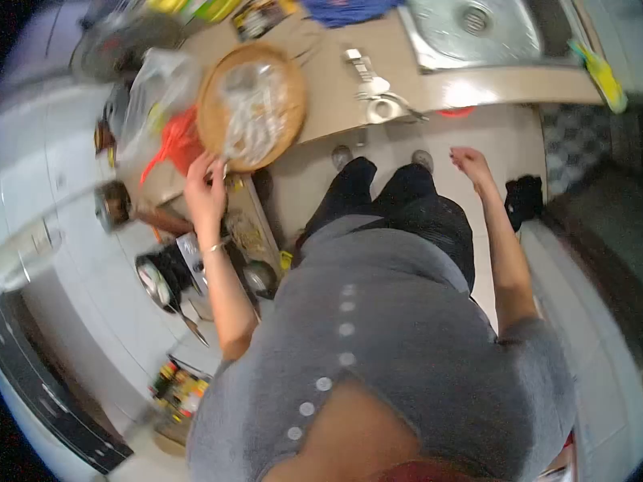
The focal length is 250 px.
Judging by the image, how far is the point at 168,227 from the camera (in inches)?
33.59

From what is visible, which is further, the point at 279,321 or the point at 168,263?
the point at 168,263

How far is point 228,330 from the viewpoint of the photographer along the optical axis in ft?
1.274

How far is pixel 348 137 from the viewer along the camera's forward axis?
116.2 centimetres

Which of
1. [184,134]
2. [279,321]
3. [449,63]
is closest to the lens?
[279,321]

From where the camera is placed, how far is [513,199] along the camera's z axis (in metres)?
0.968

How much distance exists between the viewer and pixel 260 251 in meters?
1.295

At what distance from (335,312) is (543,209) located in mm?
1362

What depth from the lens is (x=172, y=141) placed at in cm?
48.1

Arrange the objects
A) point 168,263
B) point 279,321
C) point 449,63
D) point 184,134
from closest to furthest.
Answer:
point 279,321, point 449,63, point 184,134, point 168,263

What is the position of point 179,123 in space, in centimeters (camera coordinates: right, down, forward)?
(-35.1, -27.8, 47.7)

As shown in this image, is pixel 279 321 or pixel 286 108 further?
pixel 286 108

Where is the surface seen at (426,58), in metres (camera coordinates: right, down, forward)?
(0.193, -0.349, 0.344)

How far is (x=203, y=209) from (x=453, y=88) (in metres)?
0.464

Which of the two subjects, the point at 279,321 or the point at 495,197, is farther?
the point at 495,197

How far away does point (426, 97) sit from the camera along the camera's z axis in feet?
1.112

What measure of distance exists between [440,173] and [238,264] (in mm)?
1157

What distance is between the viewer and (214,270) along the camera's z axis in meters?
0.387

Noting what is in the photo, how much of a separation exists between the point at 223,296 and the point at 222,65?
46.0cm

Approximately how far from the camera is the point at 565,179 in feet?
2.616

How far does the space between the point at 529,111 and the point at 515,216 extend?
561mm

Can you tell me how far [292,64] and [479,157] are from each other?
1.436ft

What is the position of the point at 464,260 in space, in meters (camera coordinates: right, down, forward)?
(0.233, 0.034, 0.356)
